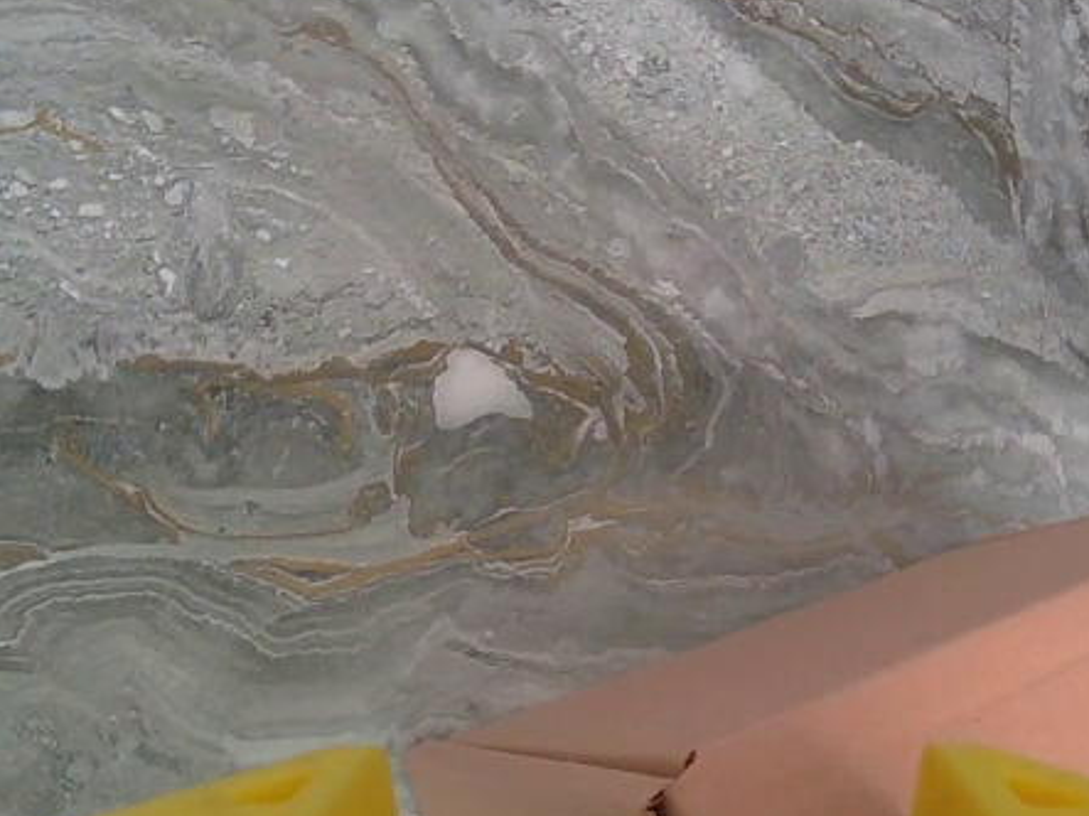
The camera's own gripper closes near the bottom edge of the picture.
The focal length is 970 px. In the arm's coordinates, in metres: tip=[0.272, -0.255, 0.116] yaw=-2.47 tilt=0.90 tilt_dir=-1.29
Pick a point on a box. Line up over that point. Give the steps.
Box: pixel (947, 706)
Spot straight below the gripper: (618, 799)
Error right in the image ≈ 0.036 m
Error up in the image ≈ 0.010 m
Image right, in the arm's axes = (cos(yaw), sin(yaw)) = (cos(-2.47), sin(-2.47)) = (-0.783, -0.622)
Image up, in the arm's axes = (-sin(yaw), cos(yaw)) = (0.622, -0.783)
Move = error right · image right + error up · image up = 0.036 · (-0.783, -0.622) + 0.010 · (0.622, -0.783) = (-0.022, -0.030) m
New position = tip + move = (0.272, -0.255) + (-0.022, -0.030) = (0.250, -0.285) m
Length of the move = √((-0.022)² + (-0.030)²) = 0.037 m
Lined up before moving (within 0.02 m)? 0.037 ≥ 0.02, so no
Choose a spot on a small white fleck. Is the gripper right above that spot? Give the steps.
Small white fleck: pixel (480, 387)
Spot straight below the gripper: (618, 799)
Error right in the image ≈ 0.006 m, ignoring height (the point only appears left of the landing spot because of the viewpoint)
Error up in the image ≈ 0.085 m
Image right, in the arm's axes = (cos(yaw), sin(yaw)) = (cos(-2.47), sin(-2.47)) = (-0.783, -0.622)
Image up, in the arm's axes = (-sin(yaw), cos(yaw)) = (0.622, -0.783)
Move = error right · image right + error up · image up = 0.006 · (-0.783, -0.622) + 0.085 · (0.622, -0.783) = (0.048, -0.070) m
New position = tip + move = (0.272, -0.255) + (0.048, -0.070) = (0.320, -0.325) m
Length of the move = √(0.048² + (-0.070)²) = 0.085 m
Lined up (within 0.02 m)? 0.085 ≥ 0.02, so no
